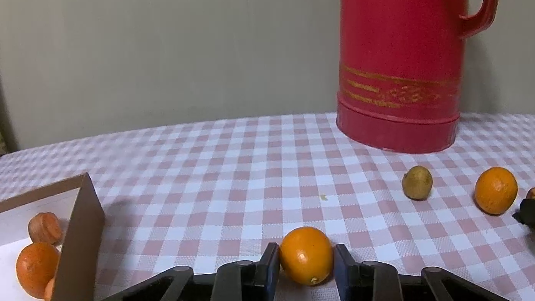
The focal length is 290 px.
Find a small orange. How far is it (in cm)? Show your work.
Pixel: (306, 255)
Endpoints: (306, 226), (306, 285)
Size in the image = 285 − 226 = 59 px
Actual size ≈ 3.1 cm
Distance from the camera = focal length × actual size ÷ size in the image = 290 × 3.1 ÷ 59 = 15.2 cm
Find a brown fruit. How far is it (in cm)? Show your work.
Pixel: (417, 182)
Endpoints: (417, 165), (417, 200)
Size in the image = 200 − 165 = 35 px
Actual size ≈ 2.8 cm
Distance from the camera = focal length × actual size ÷ size in the image = 290 × 2.8 ÷ 35 = 23.2 cm
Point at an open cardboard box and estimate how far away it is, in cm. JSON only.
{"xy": [79, 220], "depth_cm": 15.1}
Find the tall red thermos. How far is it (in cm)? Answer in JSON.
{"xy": [407, 42], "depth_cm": 23.5}
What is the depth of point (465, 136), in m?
0.33
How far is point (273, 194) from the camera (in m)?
0.23
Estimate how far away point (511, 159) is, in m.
0.28
